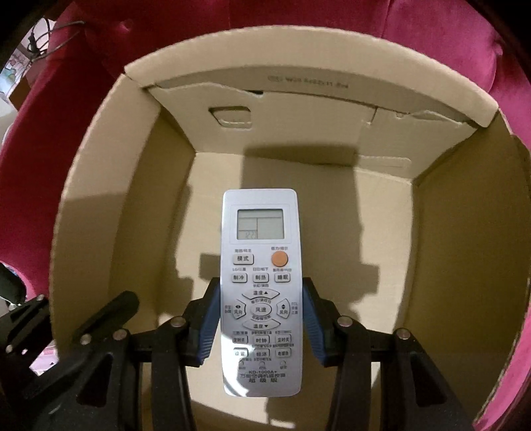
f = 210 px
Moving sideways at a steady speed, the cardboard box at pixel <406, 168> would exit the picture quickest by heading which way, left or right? Right
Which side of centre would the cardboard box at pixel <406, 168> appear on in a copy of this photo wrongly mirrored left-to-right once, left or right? Left
